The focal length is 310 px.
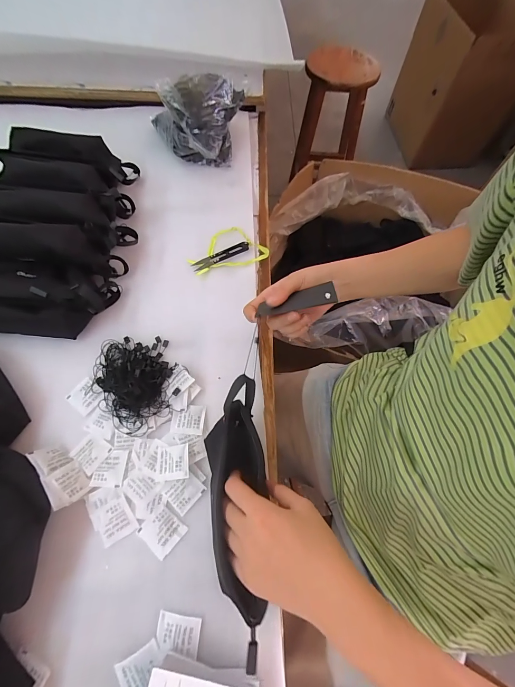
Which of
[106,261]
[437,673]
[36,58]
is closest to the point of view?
[437,673]

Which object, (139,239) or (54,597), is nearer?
(54,597)

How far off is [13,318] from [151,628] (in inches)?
15.88

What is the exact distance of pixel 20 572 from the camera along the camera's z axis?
0.295 metres

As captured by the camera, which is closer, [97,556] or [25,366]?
[97,556]

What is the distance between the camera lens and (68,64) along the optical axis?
0.672 meters

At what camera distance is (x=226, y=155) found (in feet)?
2.019

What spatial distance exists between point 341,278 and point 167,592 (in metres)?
0.404

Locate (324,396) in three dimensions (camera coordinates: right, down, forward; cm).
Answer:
(10.4, 8.3, 47.6)

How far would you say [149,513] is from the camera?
35.0 centimetres

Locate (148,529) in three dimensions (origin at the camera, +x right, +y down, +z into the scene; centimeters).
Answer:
(-12.3, 20.9, 34.3)

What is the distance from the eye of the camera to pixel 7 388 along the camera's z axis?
39.8cm

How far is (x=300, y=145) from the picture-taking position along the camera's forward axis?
1.542 m

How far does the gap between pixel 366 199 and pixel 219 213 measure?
0.661m

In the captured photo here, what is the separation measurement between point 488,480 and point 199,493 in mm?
286

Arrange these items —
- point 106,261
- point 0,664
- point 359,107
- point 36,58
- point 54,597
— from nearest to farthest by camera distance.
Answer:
point 0,664, point 54,597, point 106,261, point 36,58, point 359,107

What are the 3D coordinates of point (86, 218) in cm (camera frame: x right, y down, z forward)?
(-25.1, -18.3, 44.9)

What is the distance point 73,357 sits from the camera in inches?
17.15

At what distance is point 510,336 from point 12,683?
1.651 feet

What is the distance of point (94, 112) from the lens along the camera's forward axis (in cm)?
68.1

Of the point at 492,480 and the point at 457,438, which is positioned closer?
the point at 492,480

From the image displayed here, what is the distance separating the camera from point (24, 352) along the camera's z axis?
44.1 cm

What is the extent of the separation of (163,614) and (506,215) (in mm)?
490
